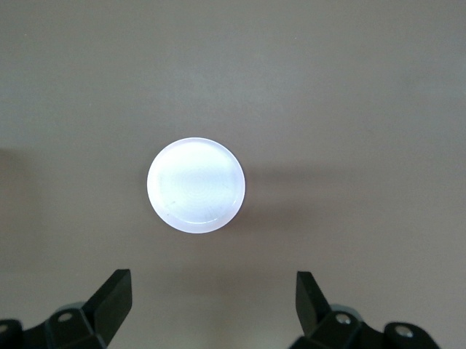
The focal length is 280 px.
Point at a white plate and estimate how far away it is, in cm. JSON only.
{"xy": [196, 185], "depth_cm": 54.7}
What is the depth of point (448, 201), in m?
0.554
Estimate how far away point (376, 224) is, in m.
0.562
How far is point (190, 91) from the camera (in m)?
0.523
